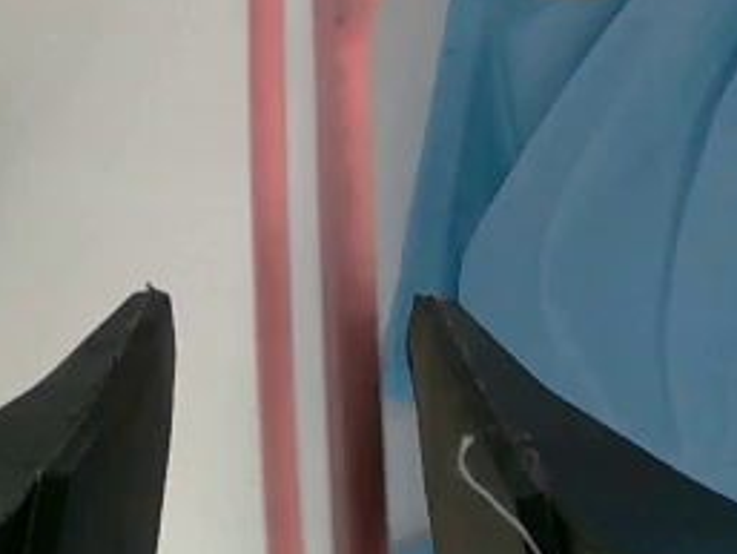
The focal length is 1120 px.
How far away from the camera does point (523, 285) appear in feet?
1.630

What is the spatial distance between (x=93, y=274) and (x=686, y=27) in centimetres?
29.3

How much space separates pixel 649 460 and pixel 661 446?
309mm

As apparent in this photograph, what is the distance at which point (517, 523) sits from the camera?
0.270 ft

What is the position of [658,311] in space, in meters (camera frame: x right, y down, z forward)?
(0.102, 0.011, 0.403)

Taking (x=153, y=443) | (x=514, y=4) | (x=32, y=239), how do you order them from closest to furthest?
1. (x=153, y=443)
2. (x=32, y=239)
3. (x=514, y=4)

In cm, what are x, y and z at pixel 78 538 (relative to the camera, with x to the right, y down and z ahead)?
(-2.2, 2.0, 8.6)

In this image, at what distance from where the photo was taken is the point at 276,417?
20.88 inches

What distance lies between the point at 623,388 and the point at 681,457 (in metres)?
0.045

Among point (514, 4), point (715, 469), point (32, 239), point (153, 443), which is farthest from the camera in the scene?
point (514, 4)

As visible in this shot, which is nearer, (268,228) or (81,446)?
(81,446)

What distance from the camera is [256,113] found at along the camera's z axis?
1.839 feet

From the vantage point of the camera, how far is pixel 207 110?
0.564 metres

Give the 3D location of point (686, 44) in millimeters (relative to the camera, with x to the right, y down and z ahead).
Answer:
(111, -82, 392)

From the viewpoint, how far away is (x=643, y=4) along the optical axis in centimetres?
41.7

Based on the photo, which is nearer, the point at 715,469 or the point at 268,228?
the point at 715,469

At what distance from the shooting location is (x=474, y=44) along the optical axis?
600mm

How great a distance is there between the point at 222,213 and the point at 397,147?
0.330 feet

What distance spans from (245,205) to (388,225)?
0.075 metres

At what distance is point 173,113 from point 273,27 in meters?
0.070

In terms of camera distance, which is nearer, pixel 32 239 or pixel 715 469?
pixel 715 469

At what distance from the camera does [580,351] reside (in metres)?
0.448

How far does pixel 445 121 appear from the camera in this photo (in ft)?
1.940
